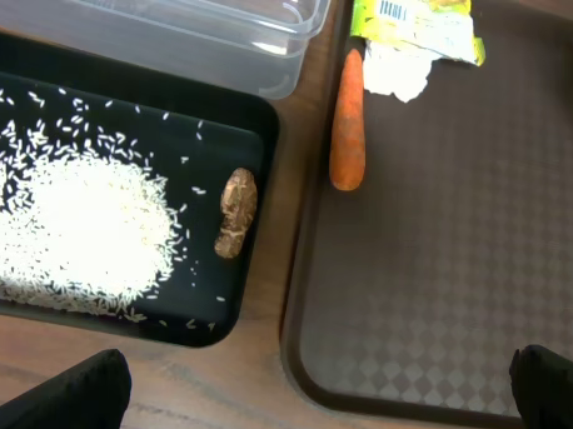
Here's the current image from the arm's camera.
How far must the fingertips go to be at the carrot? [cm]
Approx. 24.6 cm.

